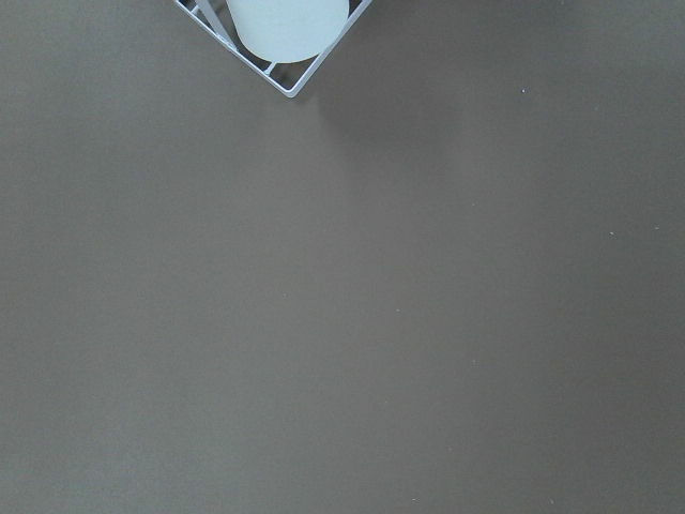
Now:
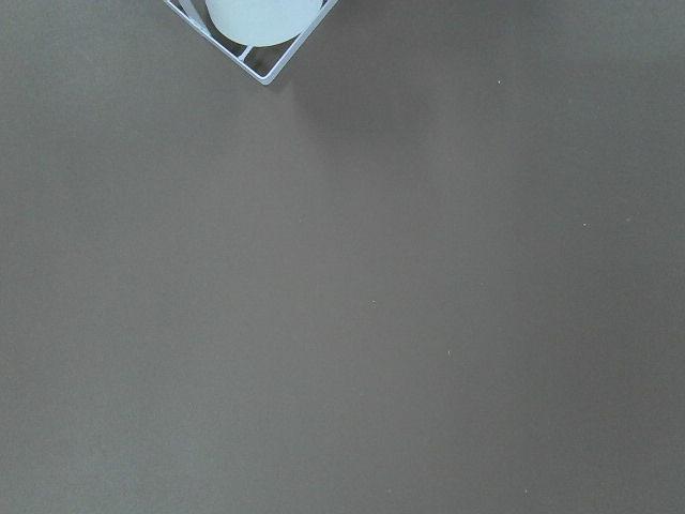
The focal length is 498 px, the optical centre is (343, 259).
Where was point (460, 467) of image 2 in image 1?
[484, 476]
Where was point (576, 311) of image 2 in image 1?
[602, 320]
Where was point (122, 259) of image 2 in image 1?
[152, 269]
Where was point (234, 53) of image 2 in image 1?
[260, 67]
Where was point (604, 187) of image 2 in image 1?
[630, 196]
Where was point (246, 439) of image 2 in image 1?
[272, 445]
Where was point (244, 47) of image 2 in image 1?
[269, 63]
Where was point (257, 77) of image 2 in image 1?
[282, 90]
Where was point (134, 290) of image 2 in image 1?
[164, 299]
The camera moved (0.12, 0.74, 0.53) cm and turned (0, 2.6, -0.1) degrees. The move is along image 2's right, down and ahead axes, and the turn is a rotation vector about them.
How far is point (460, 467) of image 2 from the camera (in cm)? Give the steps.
Match in image 1: (484, 476)
Lens distortion: small
Without the rotation = (484, 476) rotated by (0, -2.6, 0.1) degrees = (460, 474)
Disparity in y = 474 - 467 = 7 px, too small to triangulate
Depth by eye ≈ 40.4 cm
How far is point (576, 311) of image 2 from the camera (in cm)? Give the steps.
Match in image 1: (602, 320)
Lens distortion: small
Without the rotation = (602, 320) rotated by (0, -2.6, 0.1) degrees = (574, 319)
Disparity in y = 319 - 311 = 8 px, too small to triangulate
Depth by eye ≈ 40.2 cm
